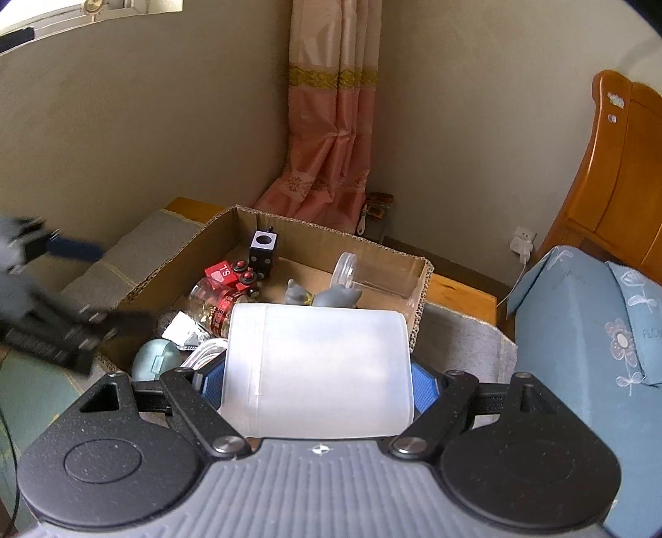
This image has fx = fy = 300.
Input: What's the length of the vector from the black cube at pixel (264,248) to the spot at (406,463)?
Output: 29.4 centimeters
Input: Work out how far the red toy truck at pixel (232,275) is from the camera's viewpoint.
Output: 32.2 centimeters
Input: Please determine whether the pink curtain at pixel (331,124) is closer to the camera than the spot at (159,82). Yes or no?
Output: no
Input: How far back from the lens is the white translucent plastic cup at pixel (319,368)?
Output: 11.6 centimeters
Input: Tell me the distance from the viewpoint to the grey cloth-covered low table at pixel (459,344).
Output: 33.2 centimeters
